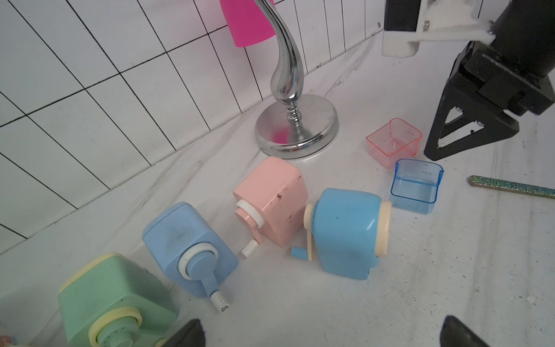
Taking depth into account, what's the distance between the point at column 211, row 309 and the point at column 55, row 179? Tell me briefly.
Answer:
I'd say 35.0 cm.
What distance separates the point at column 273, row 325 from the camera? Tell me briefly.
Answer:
I'd say 23.2 cm.
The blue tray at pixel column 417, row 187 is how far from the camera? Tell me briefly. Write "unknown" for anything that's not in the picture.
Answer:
Close to 28.6 cm.
